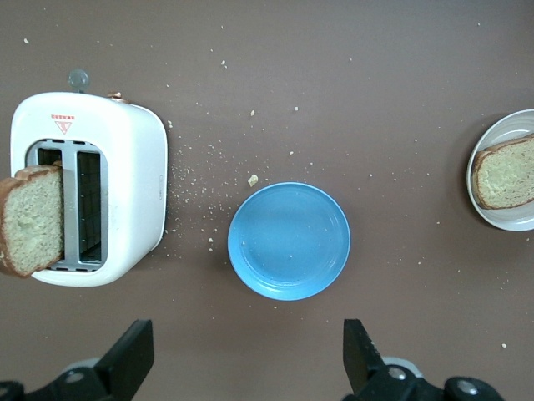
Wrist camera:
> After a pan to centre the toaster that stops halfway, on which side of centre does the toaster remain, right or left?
left
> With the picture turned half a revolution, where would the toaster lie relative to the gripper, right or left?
right
